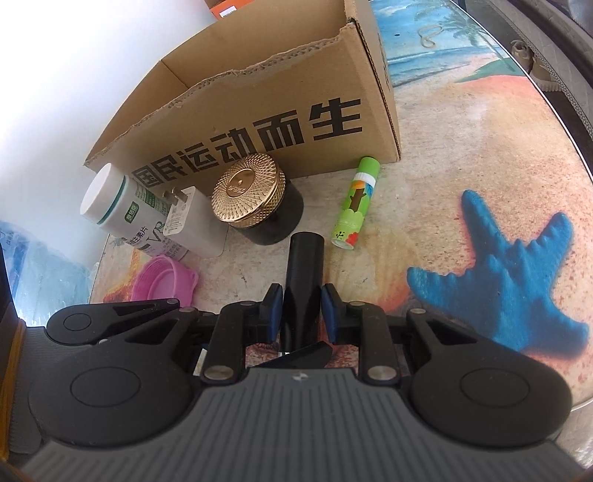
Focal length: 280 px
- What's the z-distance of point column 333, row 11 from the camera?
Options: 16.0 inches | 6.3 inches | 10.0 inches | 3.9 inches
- 10.0 inches
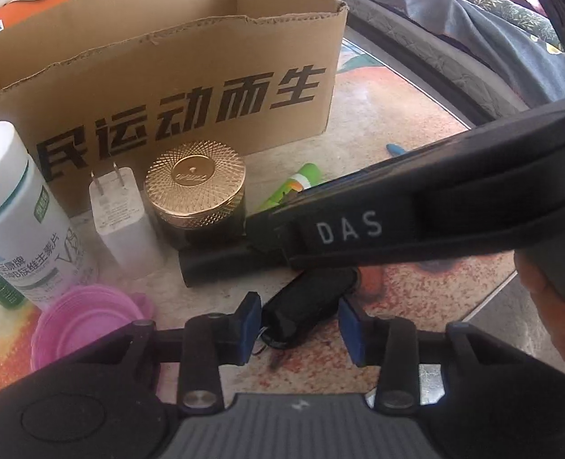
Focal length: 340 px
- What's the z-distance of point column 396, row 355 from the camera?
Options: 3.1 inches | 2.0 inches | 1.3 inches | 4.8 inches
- 3.1 inches
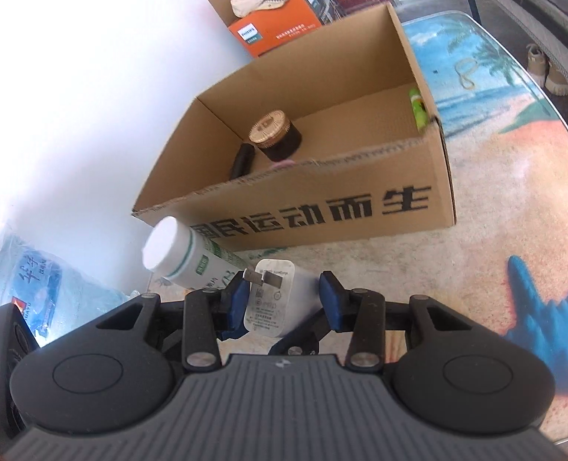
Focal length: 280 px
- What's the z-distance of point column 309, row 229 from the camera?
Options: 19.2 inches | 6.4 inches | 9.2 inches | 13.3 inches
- 9.2 inches
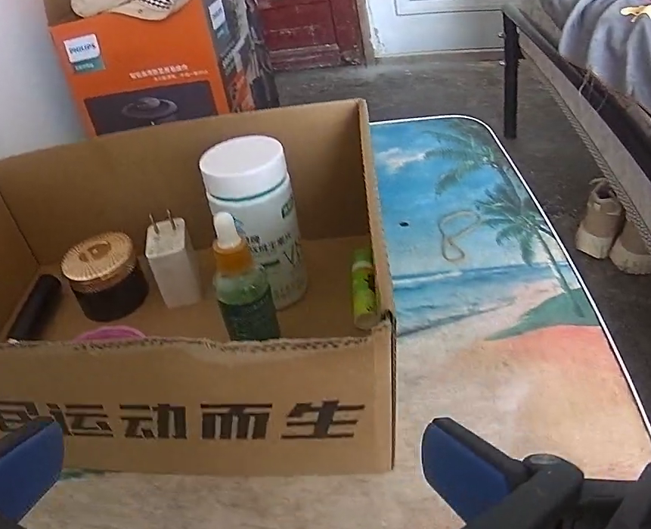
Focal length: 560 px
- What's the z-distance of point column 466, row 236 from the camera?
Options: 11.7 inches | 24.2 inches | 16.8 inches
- 16.8 inches
